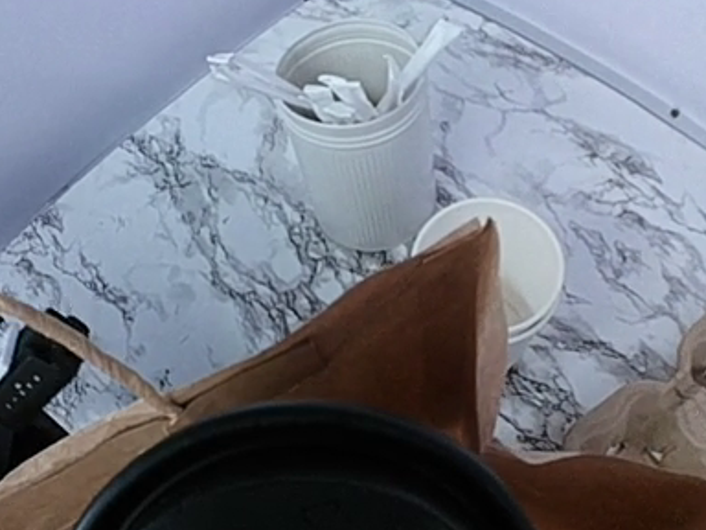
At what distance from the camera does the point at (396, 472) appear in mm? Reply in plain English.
I'd estimate 92 millimeters.
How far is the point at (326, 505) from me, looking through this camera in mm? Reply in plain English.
The depth is 86 millimeters.
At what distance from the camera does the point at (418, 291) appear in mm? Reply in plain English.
Somewhere near 162 millimeters.
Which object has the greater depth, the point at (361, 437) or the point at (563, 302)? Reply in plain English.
The point at (563, 302) is farther.
